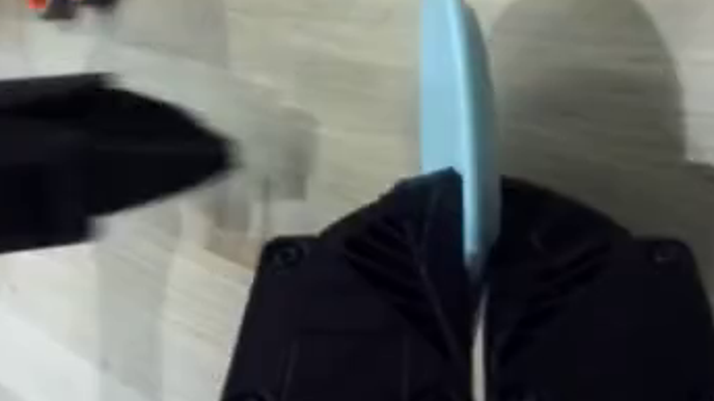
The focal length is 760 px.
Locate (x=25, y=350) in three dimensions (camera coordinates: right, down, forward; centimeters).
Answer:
(-20.1, 9.1, 51.3)

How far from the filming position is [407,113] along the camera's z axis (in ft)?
1.005

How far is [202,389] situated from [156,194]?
148mm

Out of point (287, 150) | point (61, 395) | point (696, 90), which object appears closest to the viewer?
point (696, 90)

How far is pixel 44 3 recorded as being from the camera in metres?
0.464

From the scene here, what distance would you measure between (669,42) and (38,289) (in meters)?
0.408

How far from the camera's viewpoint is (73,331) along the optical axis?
47.7 cm

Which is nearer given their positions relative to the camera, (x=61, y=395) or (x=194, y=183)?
(x=194, y=183)

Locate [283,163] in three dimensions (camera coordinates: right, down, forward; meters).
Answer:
(-0.033, -0.018, 0.356)

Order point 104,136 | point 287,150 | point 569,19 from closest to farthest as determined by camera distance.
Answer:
point 569,19
point 104,136
point 287,150

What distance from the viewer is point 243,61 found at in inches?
14.52

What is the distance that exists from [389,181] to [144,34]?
180 millimetres

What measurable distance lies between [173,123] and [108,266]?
16.8cm

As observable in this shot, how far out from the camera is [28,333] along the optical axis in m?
0.512

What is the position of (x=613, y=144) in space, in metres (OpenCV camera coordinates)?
(0.088, -0.019, 0.251)

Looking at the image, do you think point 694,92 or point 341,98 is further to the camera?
point 341,98

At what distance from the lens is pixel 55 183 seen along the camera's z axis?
10.46 inches

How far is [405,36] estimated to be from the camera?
30.3cm

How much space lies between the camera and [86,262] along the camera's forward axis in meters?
0.465

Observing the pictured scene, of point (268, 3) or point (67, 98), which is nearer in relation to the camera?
point (67, 98)

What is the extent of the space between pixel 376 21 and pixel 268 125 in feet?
0.256

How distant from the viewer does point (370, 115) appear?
0.320 metres
